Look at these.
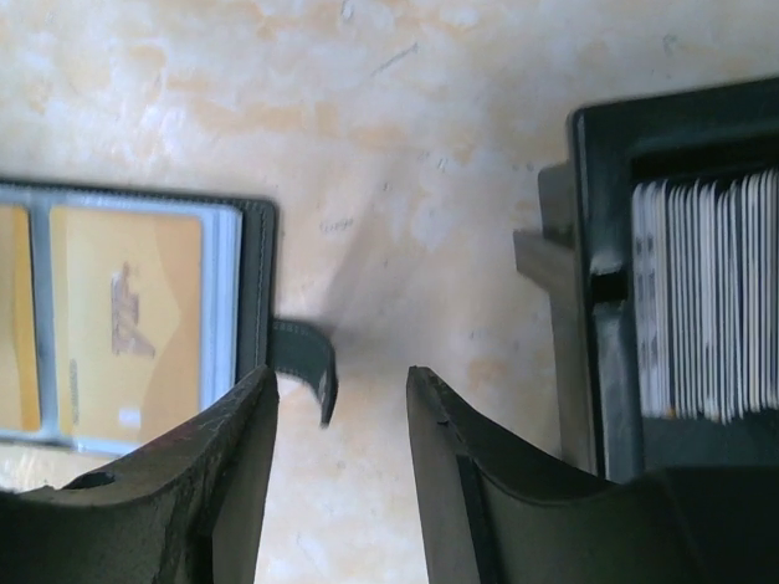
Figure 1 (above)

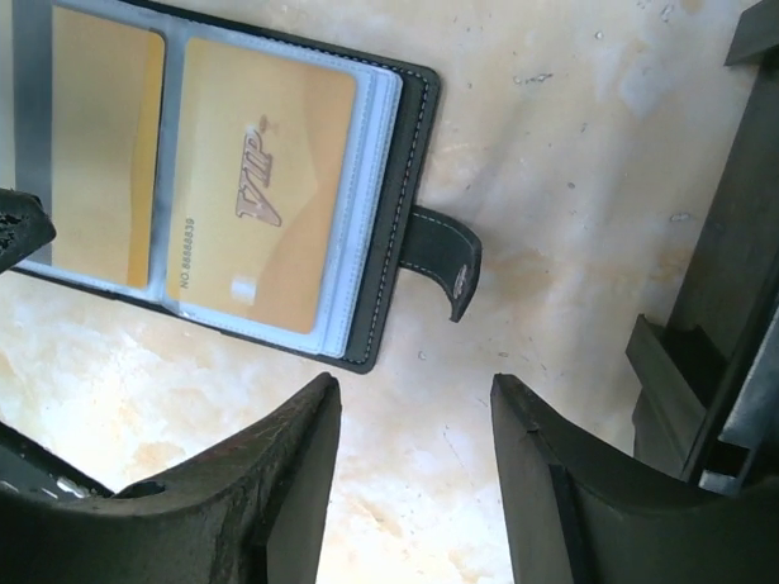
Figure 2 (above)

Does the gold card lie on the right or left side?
left

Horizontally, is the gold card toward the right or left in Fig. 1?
left

